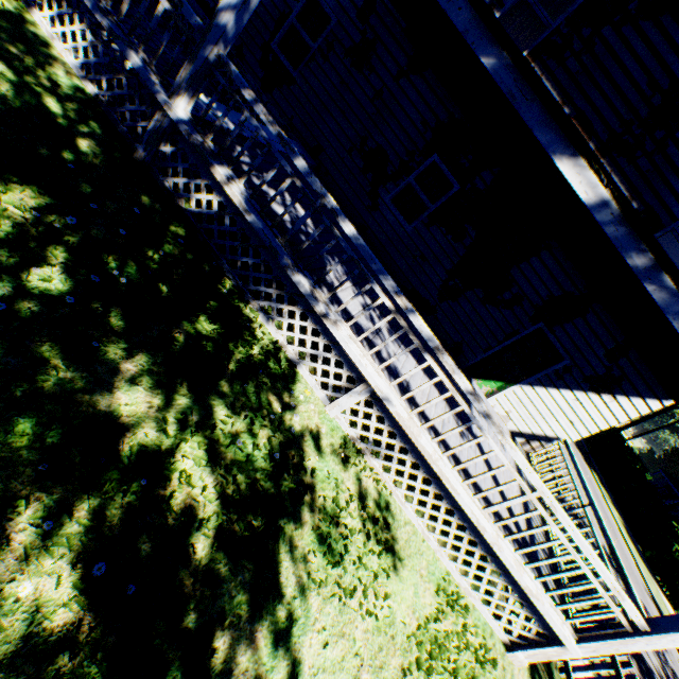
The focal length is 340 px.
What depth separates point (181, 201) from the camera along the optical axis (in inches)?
213

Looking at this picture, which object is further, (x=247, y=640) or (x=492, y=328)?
(x=492, y=328)

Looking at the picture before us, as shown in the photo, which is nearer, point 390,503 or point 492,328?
point 390,503

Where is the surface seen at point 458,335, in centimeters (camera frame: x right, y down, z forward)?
(327, -10, 930)

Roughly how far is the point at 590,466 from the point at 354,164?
29.8 metres

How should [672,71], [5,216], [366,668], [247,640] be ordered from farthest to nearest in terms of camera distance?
[672,71] > [366,668] > [5,216] > [247,640]

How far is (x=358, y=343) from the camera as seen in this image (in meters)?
5.02

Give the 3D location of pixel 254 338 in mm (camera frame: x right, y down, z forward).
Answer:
(-1282, -8, 5098)

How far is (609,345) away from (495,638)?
665cm

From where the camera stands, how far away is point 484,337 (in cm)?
908

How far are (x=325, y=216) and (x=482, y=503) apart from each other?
5.08 m

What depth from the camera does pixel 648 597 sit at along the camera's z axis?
1634cm

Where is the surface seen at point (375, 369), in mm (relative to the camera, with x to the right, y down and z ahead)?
(525, 446, 5012)

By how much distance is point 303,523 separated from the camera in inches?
157

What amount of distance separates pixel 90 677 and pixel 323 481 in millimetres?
2785

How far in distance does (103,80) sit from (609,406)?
12.3 metres

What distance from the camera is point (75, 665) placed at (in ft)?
7.00

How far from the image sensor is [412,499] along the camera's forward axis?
5.92 meters

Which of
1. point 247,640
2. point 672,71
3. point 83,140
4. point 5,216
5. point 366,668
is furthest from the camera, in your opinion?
point 672,71

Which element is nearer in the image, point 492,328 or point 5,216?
point 5,216

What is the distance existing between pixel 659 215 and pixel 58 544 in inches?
421

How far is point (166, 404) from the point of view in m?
3.51

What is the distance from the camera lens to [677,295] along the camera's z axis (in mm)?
3455
